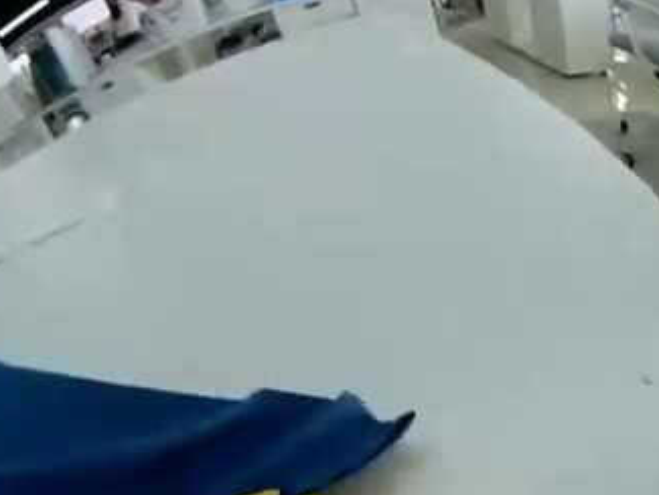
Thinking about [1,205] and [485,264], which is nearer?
[485,264]

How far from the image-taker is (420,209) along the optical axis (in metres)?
0.243

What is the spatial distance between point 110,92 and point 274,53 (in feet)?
5.873

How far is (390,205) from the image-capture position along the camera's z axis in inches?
10.00

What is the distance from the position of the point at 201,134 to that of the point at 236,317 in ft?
1.057

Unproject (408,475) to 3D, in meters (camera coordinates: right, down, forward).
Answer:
(0.028, 0.076, 0.129)

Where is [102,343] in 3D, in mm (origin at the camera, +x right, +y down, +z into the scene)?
(-138, 56, 231)

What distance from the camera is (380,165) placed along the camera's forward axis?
295 mm

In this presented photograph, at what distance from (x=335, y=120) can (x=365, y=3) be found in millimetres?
1888

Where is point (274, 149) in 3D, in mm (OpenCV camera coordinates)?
(-47, -87, 370)

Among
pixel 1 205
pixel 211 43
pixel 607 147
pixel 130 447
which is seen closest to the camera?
pixel 130 447

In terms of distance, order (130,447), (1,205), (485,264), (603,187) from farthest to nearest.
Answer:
(1,205), (603,187), (485,264), (130,447)

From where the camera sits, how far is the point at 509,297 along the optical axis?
0.580 ft

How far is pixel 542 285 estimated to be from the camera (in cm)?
17.7

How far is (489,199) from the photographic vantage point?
234mm

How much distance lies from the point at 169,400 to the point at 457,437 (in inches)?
5.12

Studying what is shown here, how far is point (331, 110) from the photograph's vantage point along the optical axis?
40.6 cm

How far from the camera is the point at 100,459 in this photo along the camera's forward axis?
0.162 metres

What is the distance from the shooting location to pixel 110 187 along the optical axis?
442 millimetres

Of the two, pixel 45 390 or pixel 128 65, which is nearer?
pixel 45 390

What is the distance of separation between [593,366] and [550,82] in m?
2.564

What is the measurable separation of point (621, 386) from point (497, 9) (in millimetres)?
3250

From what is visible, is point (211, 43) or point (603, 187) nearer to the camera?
point (603, 187)
